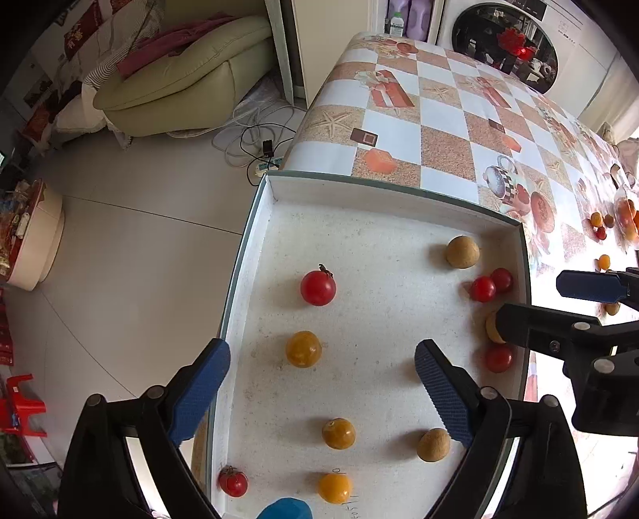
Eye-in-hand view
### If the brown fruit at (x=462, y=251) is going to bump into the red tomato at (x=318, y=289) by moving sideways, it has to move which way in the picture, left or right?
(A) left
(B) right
A

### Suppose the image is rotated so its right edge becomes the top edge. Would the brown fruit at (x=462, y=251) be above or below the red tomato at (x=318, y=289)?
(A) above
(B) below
A

